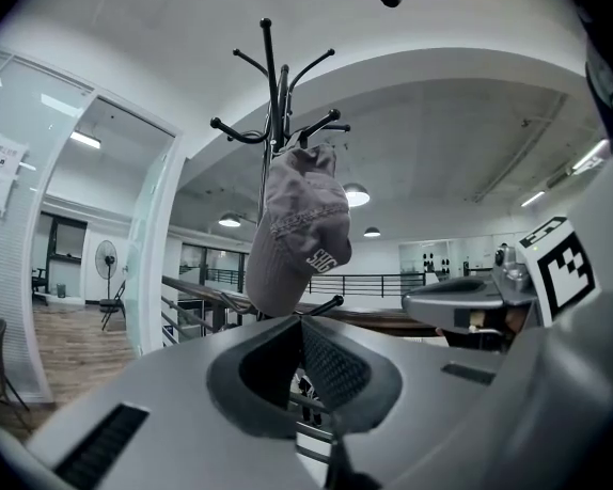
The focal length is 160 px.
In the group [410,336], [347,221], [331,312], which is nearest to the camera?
[347,221]

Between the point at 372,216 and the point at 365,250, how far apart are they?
1330 mm

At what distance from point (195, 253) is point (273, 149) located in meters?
5.255

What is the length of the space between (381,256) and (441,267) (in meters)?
2.346

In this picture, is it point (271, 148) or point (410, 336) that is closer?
point (271, 148)

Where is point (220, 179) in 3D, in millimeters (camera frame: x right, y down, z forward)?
(-1976, -1509, 3272)

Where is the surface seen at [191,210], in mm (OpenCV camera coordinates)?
(-3095, -916, 3713)

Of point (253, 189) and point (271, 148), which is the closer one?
point (271, 148)

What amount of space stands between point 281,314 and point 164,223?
4.846ft

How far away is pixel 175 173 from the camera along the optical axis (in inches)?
45.05

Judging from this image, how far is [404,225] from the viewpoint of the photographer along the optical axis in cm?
496.2

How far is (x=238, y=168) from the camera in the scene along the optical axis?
9.699 feet

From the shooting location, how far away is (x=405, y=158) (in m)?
2.858

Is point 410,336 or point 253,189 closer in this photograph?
point 410,336

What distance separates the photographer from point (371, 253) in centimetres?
582.1

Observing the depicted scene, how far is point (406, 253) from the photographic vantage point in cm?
559.4

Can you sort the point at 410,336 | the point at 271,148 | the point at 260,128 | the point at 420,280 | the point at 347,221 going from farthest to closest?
the point at 420,280, the point at 260,128, the point at 410,336, the point at 271,148, the point at 347,221

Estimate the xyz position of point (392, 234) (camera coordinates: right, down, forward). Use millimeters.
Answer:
(2904, -346, 5139)

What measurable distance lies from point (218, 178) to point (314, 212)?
3956 millimetres

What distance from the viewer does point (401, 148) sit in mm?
2613

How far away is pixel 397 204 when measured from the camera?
4.943 meters

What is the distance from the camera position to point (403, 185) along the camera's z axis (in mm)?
3860

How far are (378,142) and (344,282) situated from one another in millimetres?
5084
